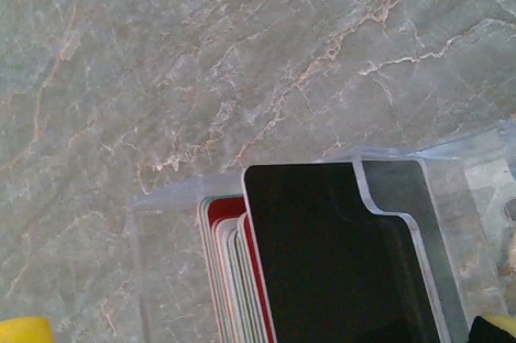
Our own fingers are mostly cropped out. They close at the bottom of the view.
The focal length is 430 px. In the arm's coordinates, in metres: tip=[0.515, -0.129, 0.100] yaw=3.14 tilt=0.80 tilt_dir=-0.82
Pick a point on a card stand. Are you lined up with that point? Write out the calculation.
Card stand: pixel (502, 205)
Where the gripper would land, going straight down: (385, 288)
Gap right in the picture ≈ 0.040 m
Gap up in the picture ≈ 0.030 m
Picture right, in the arm's axes = (cos(yaw), sin(yaw)) = (cos(3.14), sin(3.14)) = (-1.000, 0.002)
Picture up, in the arm's axes = (-sin(yaw), cos(yaw)) = (-0.002, -1.000)
Move = gap right × picture right + gap up × picture up = 0.040 × (-1.000, 0.002) + 0.030 × (-0.002, -1.000) = (-0.040, -0.030) m
Goal = tip + move = (0.515, -0.129) + (-0.040, -0.030) = (0.475, -0.159) m
Distance to move = √((-0.040)² + (-0.030)²) = 0.050 m
Lined up (within 0.02 m)? 0.050 ≥ 0.02, so no
